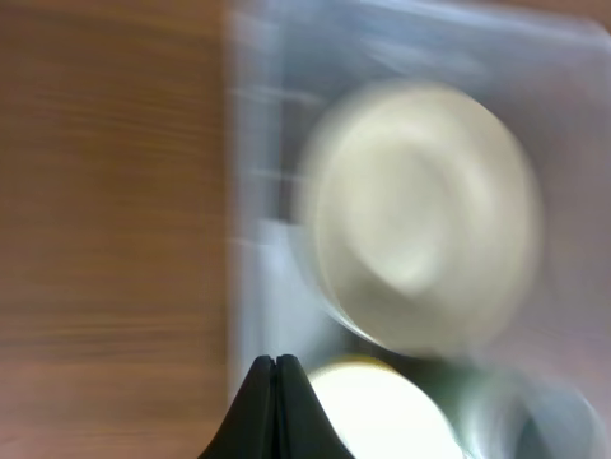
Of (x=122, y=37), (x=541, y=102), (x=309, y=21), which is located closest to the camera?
(x=122, y=37)

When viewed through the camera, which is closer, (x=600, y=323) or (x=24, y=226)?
(x=24, y=226)

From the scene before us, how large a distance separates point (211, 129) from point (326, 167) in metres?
0.105

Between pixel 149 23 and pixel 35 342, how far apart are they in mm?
274

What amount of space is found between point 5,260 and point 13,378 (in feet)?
0.290

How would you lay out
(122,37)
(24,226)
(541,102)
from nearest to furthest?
(24,226)
(122,37)
(541,102)

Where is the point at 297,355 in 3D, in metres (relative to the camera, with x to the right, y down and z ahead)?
(-0.008, 0.110, 0.361)

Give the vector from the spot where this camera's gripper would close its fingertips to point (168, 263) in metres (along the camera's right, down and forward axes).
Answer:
(-0.106, -0.006, 0.240)

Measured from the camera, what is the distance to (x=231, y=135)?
0.357 metres

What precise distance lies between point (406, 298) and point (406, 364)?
0.069m

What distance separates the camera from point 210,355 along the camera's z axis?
339mm

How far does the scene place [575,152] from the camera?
0.474m

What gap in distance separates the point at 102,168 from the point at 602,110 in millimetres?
538

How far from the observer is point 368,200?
373 millimetres

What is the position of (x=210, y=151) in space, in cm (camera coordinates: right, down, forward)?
(-8.2, -6.7, 35.1)

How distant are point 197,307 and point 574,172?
0.427m

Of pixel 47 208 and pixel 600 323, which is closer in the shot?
pixel 47 208

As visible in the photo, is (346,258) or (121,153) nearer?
(121,153)

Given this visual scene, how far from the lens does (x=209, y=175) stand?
1.147ft

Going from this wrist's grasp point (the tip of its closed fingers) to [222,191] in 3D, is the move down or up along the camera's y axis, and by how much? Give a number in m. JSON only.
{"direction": "up", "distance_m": 0.066}

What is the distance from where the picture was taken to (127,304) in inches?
12.70

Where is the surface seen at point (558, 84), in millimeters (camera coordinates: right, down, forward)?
(280, -161, 473)

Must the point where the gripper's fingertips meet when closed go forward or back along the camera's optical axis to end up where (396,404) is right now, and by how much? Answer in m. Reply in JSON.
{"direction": "forward", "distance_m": 0.222}

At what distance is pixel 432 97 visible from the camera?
13.95 inches

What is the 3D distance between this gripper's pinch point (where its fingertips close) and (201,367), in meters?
0.267

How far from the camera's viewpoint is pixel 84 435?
0.306 metres

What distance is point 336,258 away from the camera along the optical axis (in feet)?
1.215
